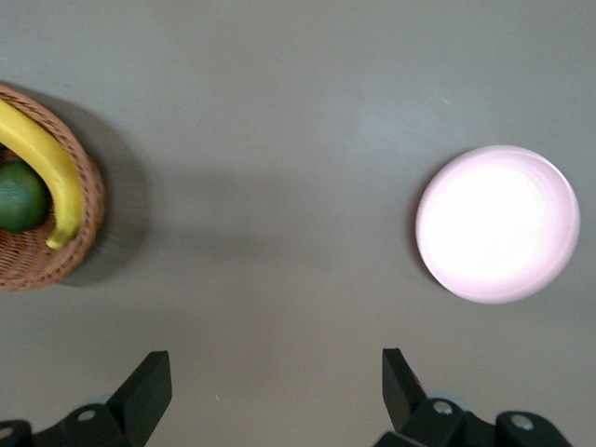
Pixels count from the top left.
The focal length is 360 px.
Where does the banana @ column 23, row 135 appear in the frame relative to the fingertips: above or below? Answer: Above
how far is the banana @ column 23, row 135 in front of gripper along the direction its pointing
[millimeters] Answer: Roughly 256 millimeters
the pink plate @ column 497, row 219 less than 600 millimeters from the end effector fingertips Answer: Yes
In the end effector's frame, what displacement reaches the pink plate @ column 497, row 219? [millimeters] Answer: Right by 267 millimeters, then up by 32 millimeters, then forward by 300 millimeters
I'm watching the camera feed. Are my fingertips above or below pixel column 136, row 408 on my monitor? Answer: Above
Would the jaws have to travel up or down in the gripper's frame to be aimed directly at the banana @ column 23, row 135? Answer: Up
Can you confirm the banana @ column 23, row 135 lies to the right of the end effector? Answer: No
